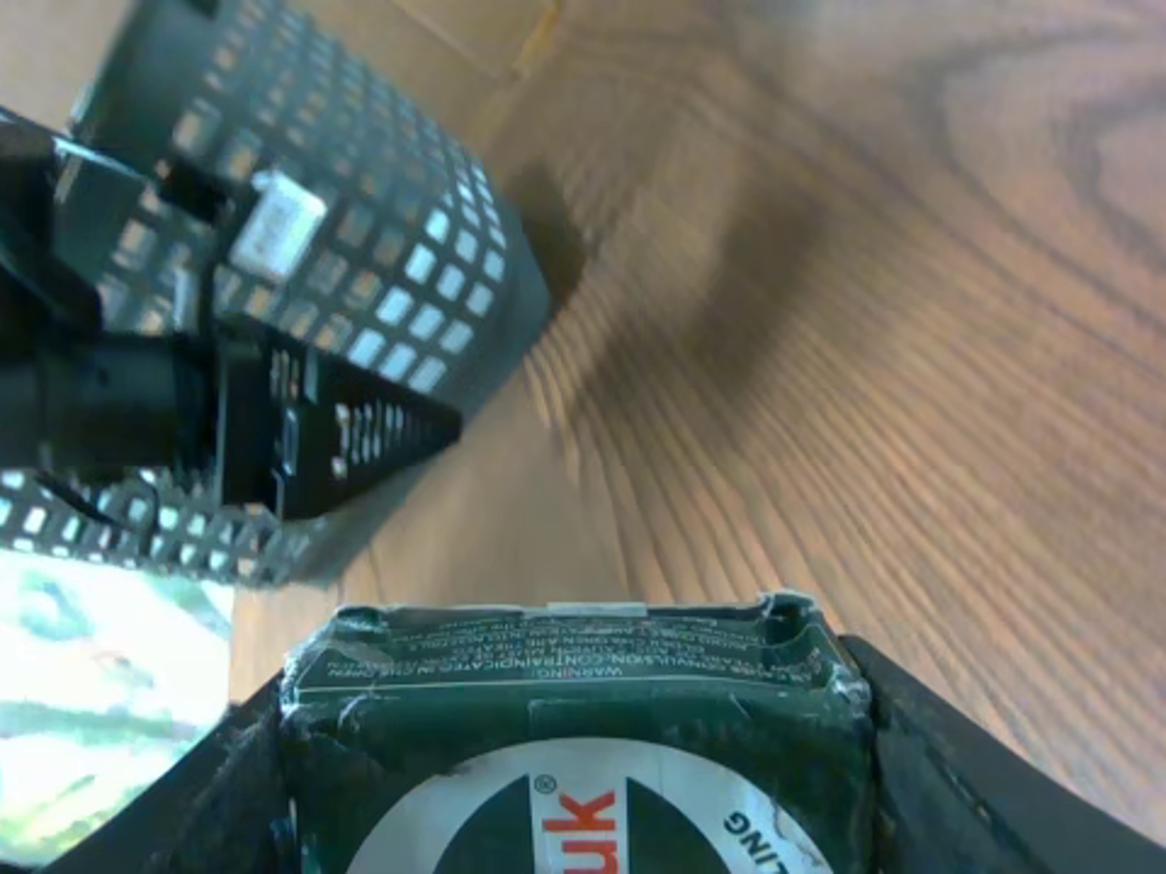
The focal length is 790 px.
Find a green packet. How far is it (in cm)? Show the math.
Position in the image: (613, 739)
Edges: (302, 734), (870, 734)
Size in the image = 870 - 302 = 568 px
True size ≈ 5.4 cm
Depth = focal length * true size / size in the image = 790 * 5.4 / 568 = 7.5 cm
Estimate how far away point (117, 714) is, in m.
1.17
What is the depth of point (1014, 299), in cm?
26.7
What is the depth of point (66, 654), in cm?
108.9
